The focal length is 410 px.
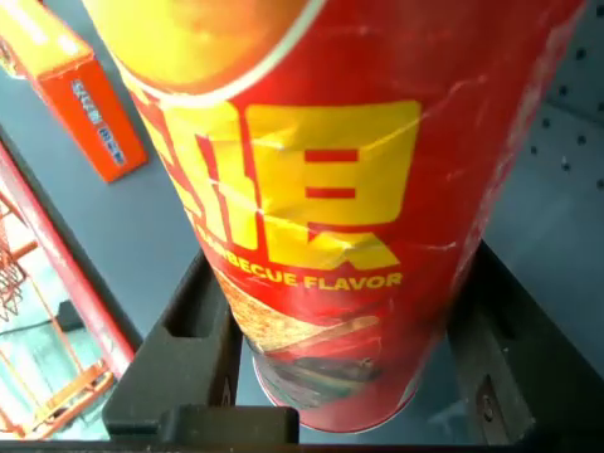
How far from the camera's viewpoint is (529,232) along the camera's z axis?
0.970ft

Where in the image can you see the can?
(327, 189)

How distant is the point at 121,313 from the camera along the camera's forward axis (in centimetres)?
28.1

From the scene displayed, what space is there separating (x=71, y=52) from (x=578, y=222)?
14.94 inches

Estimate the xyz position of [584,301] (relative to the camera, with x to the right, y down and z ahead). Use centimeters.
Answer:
(18.2, 4.8, 25.9)

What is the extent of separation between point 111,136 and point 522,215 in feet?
1.055

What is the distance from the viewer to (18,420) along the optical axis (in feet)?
3.715

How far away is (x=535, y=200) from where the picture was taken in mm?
311

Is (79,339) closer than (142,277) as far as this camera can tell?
No

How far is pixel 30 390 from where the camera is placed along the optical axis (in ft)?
3.756

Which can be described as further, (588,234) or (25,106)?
(25,106)

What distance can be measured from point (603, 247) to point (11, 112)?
0.574m

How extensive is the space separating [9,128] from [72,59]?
21.9 centimetres

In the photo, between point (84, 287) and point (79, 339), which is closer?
point (84, 287)

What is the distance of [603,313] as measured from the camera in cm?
25.3

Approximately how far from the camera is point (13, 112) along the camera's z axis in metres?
0.455

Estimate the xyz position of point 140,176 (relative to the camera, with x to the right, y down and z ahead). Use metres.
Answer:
(-0.142, -0.044, 0.366)

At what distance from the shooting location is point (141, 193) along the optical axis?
1.157 feet
